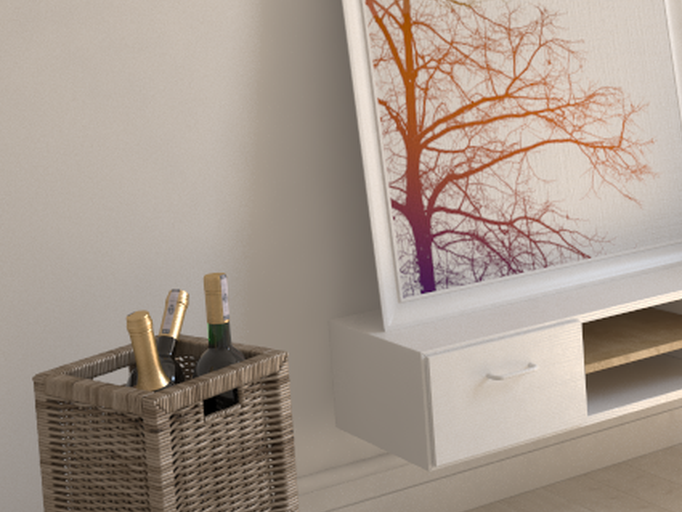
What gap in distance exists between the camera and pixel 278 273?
272 centimetres

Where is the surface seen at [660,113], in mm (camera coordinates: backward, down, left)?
(-2993, -302, -681)

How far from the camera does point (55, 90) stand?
8.04 ft

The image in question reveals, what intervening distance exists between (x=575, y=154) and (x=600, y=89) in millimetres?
155

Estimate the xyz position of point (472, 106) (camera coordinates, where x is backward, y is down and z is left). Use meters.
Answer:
(-2.76, -0.29, -0.26)

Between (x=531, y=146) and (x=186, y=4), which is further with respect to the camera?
(x=531, y=146)

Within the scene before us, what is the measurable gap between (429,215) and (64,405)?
2.75ft

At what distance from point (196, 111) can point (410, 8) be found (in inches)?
18.0

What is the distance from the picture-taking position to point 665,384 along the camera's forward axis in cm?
287

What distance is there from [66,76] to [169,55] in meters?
0.19

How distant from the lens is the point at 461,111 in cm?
274

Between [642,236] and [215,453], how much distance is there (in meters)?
1.20

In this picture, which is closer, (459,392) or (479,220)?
(459,392)

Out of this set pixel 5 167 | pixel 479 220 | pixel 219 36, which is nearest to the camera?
pixel 5 167

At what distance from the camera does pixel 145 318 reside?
6.80ft

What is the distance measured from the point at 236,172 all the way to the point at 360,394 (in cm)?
47

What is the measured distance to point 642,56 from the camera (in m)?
2.97

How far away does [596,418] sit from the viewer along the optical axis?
272 centimetres

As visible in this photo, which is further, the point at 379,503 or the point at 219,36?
the point at 379,503

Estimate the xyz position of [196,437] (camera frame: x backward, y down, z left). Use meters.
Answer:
(-2.14, 0.26, 0.21)

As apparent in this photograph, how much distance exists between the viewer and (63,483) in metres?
2.22

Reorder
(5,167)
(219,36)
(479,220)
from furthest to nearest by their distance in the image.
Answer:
1. (479,220)
2. (219,36)
3. (5,167)

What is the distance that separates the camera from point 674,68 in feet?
9.87
